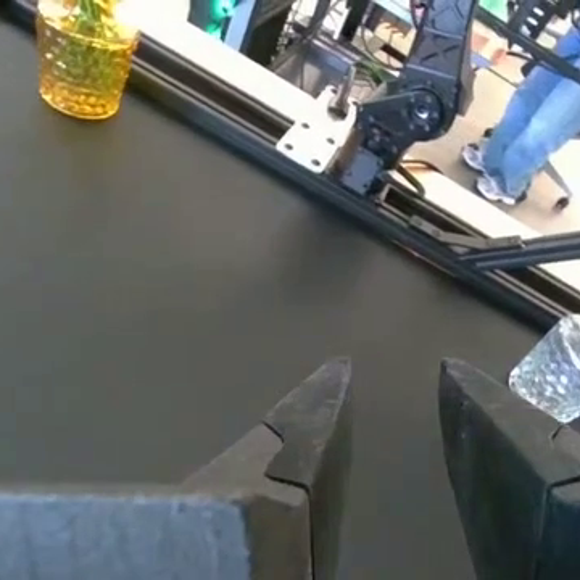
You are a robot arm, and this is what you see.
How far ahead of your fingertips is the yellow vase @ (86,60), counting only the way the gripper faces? Roughly 335 mm ahead of the tips.
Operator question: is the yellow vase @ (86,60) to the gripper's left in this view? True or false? True
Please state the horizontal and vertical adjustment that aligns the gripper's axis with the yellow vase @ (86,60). It's 216 mm left and 89 mm up in the gripper's frame.
